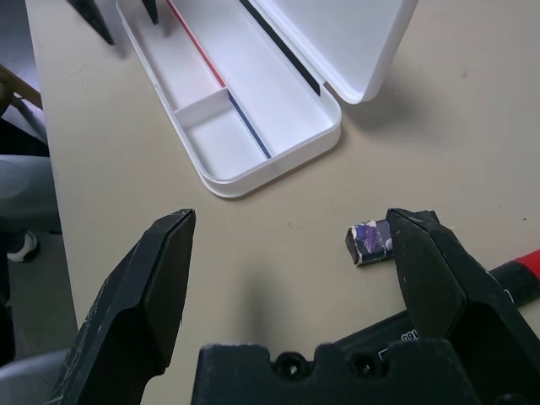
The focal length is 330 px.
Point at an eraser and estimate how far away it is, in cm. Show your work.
Position in the image: (369, 241)
Edges: (365, 222), (374, 263)
Span in the image = √((374 - 365)² + (263 - 222)²) = 42 px
Actual span ≈ 1.9 cm
Depth = focal length × actual span / span in the image = 330 × 1.9 / 42 = 14.9 cm
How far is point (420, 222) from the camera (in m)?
0.103
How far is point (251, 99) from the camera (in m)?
0.204
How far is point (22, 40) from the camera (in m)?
1.506
